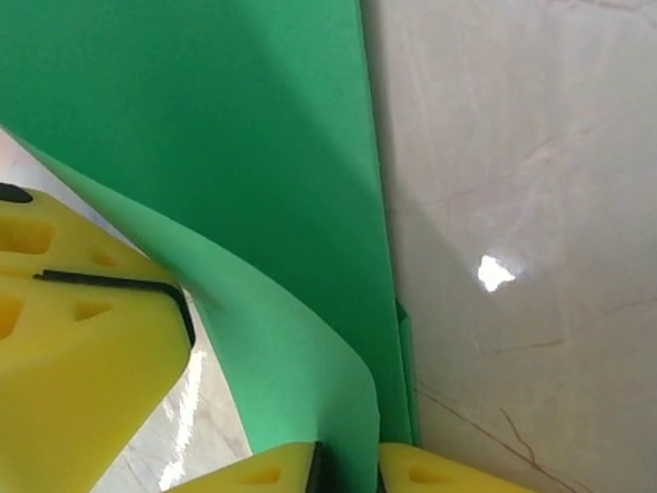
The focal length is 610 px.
Taking depth into account, the surface at (14, 217) and the surface at (538, 90) are 89mm apart.
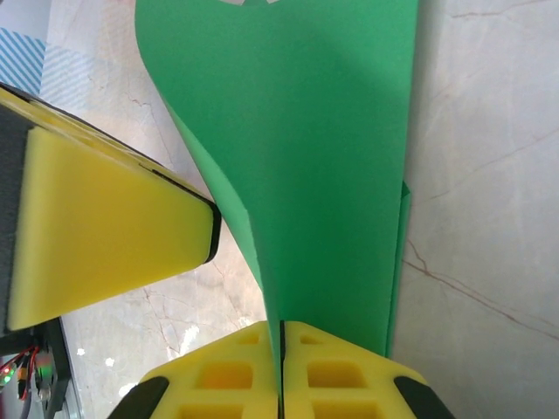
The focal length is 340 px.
Taking depth into account, the surface at (376, 150) and the surface at (266, 57) are 46mm apart.
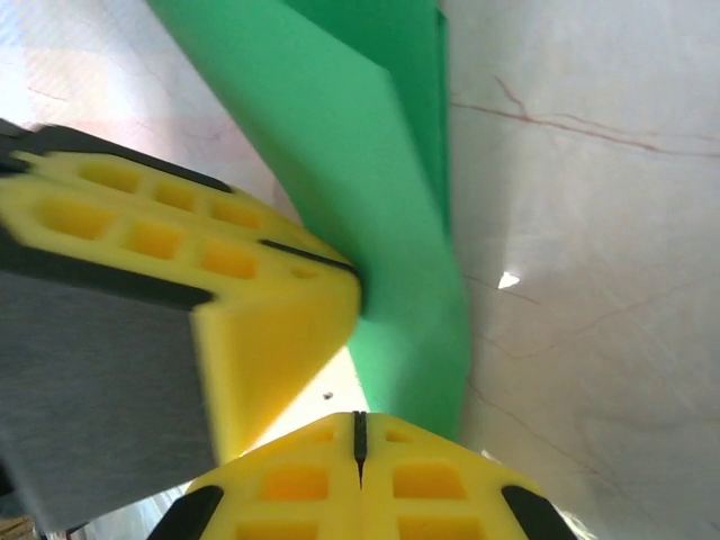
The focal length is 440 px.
Taking depth into account, the surface at (520, 198) and the surface at (500, 303) are 19mm apart.
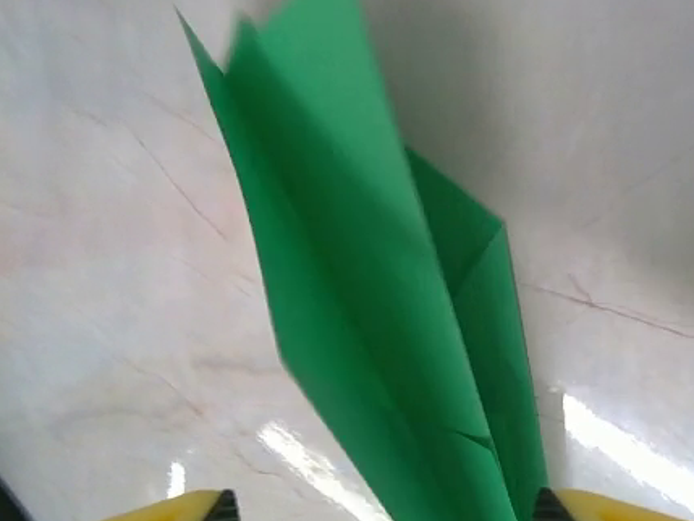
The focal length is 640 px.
Taking depth into account, the surface at (128, 366) and the surface at (88, 271) are 42mm apart.
